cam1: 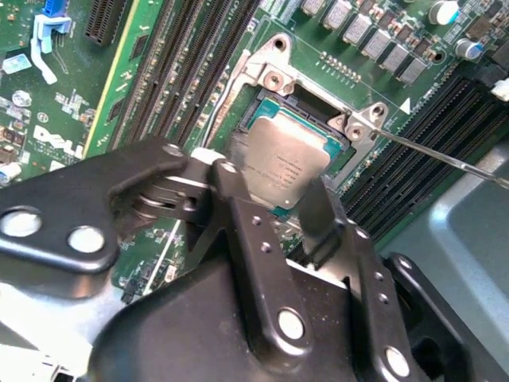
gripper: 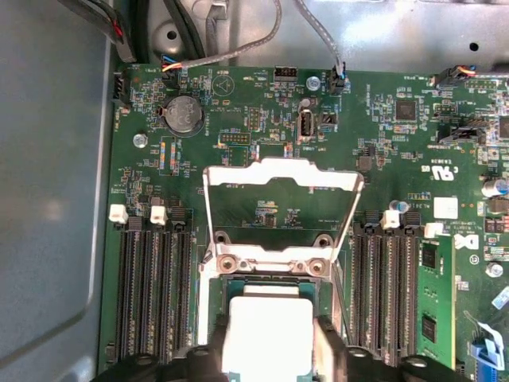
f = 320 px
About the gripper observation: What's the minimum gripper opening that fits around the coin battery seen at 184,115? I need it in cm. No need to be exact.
2 centimetres
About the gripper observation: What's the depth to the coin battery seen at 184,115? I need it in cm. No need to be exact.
17 centimetres
